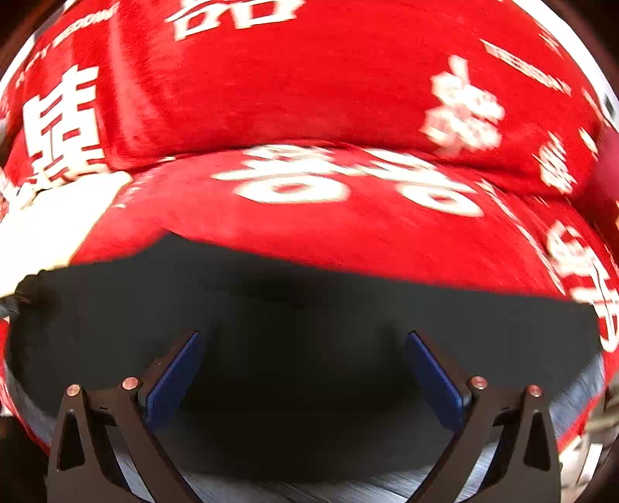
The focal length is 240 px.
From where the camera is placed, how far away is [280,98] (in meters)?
0.290

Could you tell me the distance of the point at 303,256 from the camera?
189 millimetres

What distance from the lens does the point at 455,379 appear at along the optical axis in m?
0.069

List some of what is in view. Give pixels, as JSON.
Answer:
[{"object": "white cloth", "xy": [50, 224]}]

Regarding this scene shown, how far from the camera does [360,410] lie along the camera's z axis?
0.108 meters

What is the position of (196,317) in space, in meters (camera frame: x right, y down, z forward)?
(-0.067, 0.033, 0.136)

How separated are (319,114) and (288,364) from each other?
0.340m

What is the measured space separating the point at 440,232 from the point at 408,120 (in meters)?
0.220

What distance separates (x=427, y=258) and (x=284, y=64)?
319 mm

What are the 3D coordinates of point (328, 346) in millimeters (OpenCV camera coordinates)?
(14, 46, 130)

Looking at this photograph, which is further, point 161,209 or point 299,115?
point 299,115

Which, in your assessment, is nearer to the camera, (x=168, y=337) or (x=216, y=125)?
(x=168, y=337)

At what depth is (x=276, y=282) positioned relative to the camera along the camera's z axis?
155mm

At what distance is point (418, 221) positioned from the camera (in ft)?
0.740

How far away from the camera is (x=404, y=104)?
0.287 m

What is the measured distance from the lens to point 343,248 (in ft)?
0.637

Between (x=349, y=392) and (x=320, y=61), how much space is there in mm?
383
